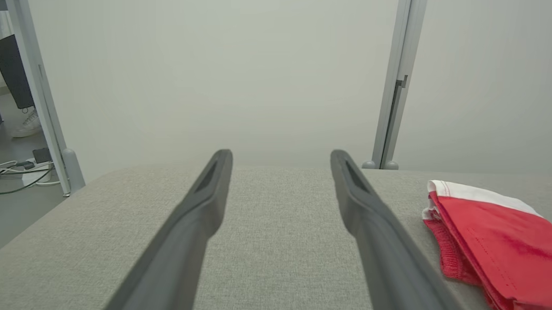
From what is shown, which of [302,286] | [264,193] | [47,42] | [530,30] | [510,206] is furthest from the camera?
[47,42]

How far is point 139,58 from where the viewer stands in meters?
0.732

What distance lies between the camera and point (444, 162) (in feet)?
2.564

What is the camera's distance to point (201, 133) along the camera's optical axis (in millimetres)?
816

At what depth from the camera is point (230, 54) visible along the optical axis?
2.298ft

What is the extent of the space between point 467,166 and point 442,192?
63.0 centimetres

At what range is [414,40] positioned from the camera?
2.087ft

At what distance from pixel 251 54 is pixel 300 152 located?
32.3 cm

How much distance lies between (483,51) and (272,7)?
56.6 centimetres

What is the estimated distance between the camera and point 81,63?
29.80 inches

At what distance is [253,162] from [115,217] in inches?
19.25

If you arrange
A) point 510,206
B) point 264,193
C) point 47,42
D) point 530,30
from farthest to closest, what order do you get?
point 47,42
point 530,30
point 264,193
point 510,206

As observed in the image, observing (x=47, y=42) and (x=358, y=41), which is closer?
(x=358, y=41)

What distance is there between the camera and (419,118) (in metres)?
0.729

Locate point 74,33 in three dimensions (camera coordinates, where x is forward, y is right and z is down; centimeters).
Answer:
(71.9, -57.0, -34.4)

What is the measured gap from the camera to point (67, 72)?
2.536 ft

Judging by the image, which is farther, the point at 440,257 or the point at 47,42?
the point at 47,42

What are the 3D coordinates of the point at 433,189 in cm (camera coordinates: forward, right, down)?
(30.5, 19.0, 4.2)

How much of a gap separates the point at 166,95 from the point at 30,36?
0.427m

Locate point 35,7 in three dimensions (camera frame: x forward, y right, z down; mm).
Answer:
(695, -672, -412)

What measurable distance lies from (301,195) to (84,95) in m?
0.782

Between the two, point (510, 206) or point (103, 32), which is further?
point (103, 32)

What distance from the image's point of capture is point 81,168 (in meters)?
0.931
